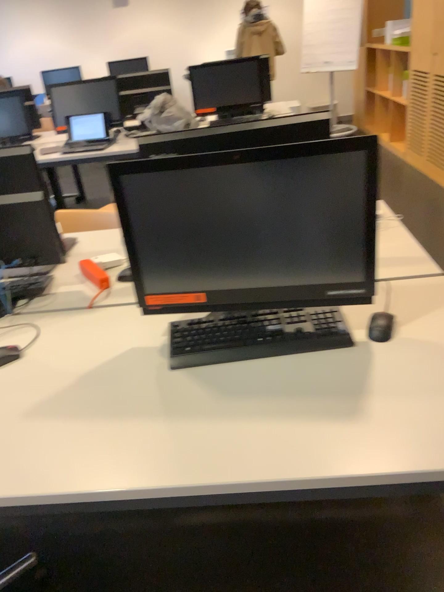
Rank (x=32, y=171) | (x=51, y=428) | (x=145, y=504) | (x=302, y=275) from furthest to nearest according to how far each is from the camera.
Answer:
(x=145, y=504), (x=32, y=171), (x=302, y=275), (x=51, y=428)

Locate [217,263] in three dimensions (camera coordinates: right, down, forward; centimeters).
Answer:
(-1, -6, 119)

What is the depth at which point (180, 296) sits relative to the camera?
48.5 inches

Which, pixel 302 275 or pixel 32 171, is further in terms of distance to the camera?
pixel 32 171

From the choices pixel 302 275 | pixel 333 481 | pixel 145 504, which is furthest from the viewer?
pixel 145 504

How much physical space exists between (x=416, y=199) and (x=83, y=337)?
361 centimetres

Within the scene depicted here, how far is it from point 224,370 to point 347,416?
1.00 feet

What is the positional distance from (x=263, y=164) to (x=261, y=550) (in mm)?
1166

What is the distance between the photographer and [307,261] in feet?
3.80

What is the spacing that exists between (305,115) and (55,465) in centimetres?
113

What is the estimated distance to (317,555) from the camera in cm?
150

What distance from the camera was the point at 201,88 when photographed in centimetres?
402

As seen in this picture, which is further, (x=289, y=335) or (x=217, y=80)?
(x=217, y=80)

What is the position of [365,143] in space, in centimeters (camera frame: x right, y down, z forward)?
(30, -30, 103)

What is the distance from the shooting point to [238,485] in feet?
2.91

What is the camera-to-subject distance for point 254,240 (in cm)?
115

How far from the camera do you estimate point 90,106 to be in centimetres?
405

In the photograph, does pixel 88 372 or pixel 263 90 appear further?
pixel 263 90

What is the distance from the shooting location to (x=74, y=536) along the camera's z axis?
1.64m

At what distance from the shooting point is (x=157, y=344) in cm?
128

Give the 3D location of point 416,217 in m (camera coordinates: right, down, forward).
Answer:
(1.55, -0.57, 3.94)

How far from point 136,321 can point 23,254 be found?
48 cm

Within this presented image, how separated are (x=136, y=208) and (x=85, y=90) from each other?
3350 mm
